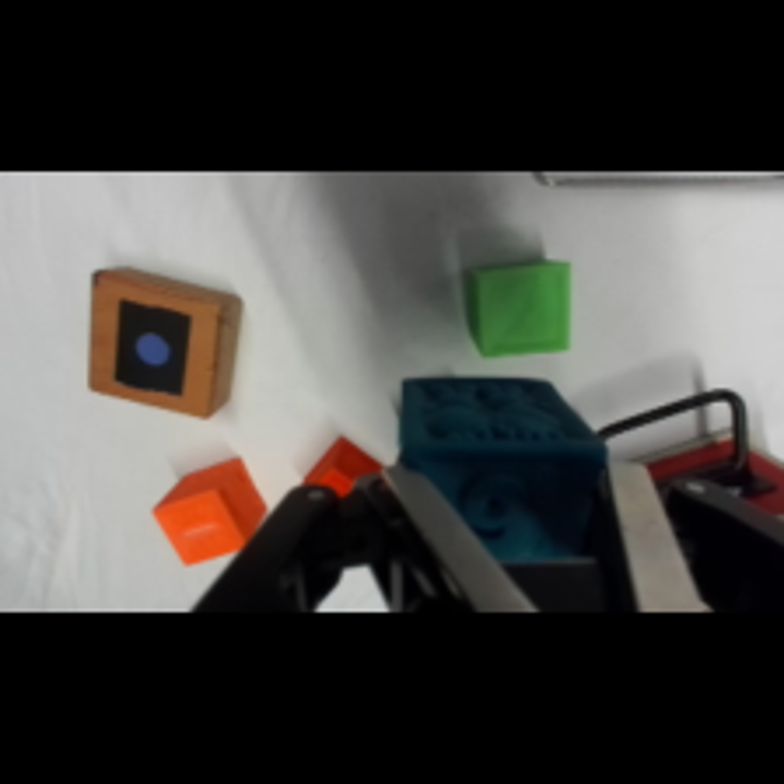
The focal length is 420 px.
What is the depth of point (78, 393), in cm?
34.4
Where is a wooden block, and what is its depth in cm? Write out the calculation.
Location: (159, 341)
Opposite edges: (146, 404), (175, 281)
Span in the image = √((175 − 146)² + (404 − 281)²) = 126 px
Actual span ≈ 9.0 cm
Depth = focal length × actual span ÷ span in the image = 420 × 9.0 ÷ 126 = 30.0 cm
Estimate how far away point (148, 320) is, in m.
0.285
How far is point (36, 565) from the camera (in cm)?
39.7
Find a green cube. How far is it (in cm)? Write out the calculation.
Location: (523, 309)
Opposite edges: (470, 309), (568, 309)
Span in the image = 568 − 470 = 98 px
Actual span ≈ 6.0 cm
Depth = focal length × actual span ÷ span in the image = 420 × 6.0 ÷ 98 = 25.7 cm
